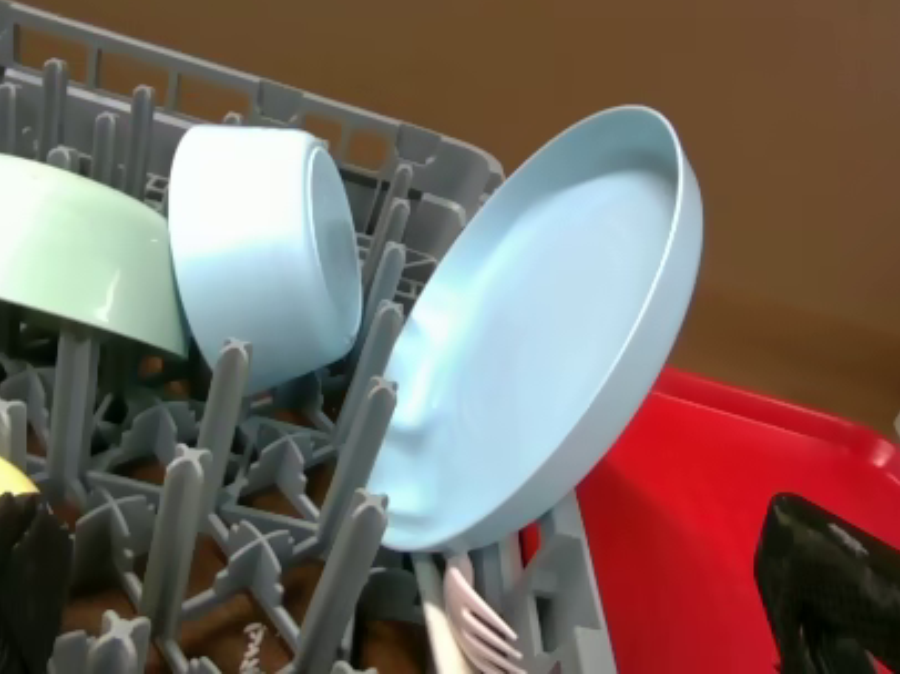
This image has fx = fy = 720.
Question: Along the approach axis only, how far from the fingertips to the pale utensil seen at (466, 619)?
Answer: The pale utensil seen at (466, 619): 0.066 m.

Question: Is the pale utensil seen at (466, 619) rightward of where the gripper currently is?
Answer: Yes.

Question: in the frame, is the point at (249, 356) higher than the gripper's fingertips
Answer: Yes.

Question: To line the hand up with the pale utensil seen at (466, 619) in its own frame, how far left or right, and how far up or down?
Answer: Go 0.015 m right and 0.100 m down.

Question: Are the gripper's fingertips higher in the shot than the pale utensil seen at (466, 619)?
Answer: Yes.

